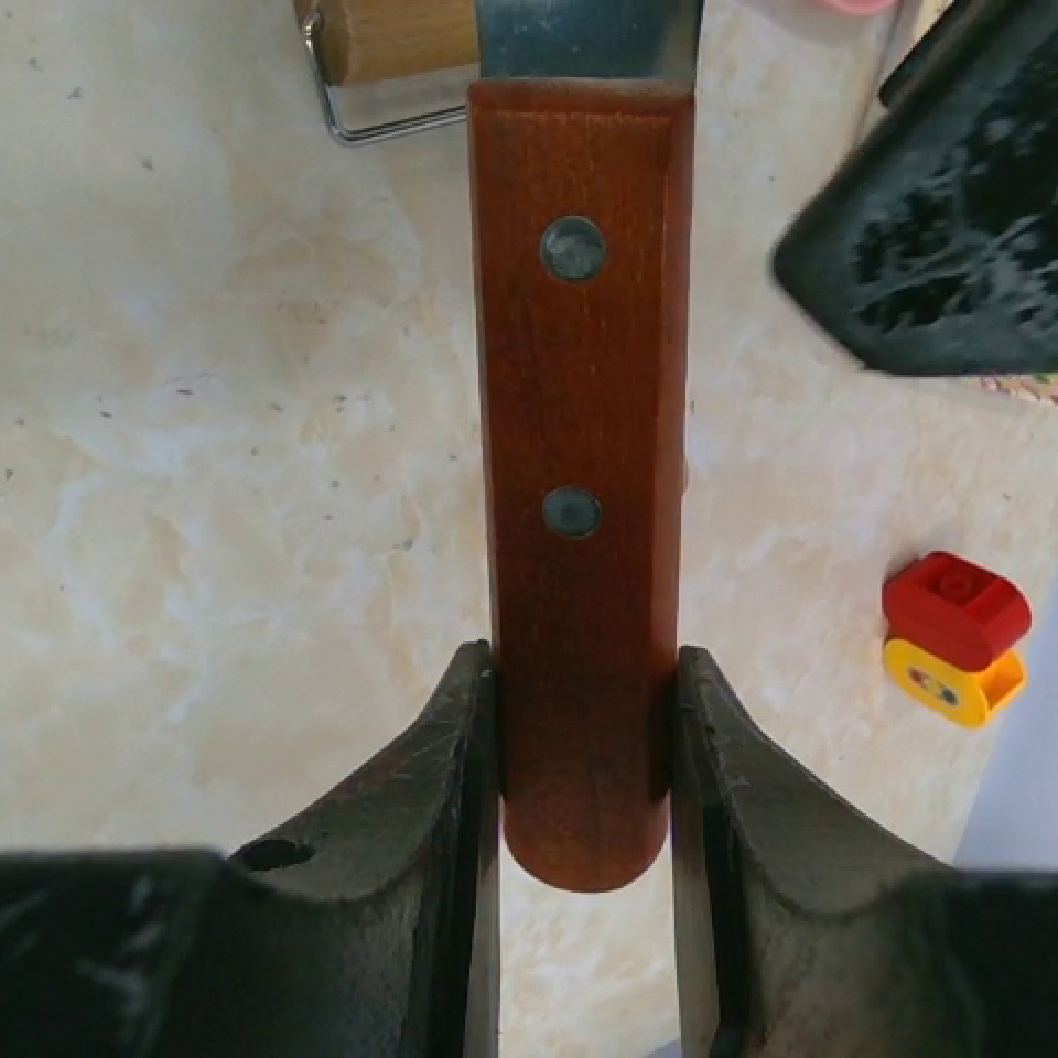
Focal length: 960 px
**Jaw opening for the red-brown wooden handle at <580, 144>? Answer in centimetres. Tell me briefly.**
Side to side, the width of the red-brown wooden handle at <580, 144> is about 2.2 cm.

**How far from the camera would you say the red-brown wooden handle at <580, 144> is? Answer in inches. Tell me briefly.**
The estimated depth of the red-brown wooden handle at <580, 144> from the camera is 3.6 in.

